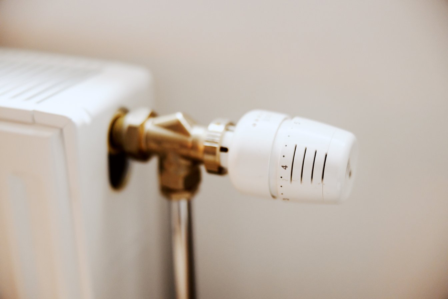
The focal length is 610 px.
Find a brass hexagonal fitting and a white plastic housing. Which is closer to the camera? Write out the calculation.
Brass hexagonal fitting: at (131, 132), depth ≈ 37.6 cm
White plastic housing: at (291, 159), depth ≈ 33.8 cm
Compare the depths: 33.8 < 37.6
Closer: white plastic housing
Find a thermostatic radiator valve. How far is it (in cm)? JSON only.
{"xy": [244, 153], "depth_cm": 34.5}
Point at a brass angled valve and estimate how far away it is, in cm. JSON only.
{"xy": [171, 146], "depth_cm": 37.7}
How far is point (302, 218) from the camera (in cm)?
44.7
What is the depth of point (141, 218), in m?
0.428
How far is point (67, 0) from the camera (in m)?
0.456
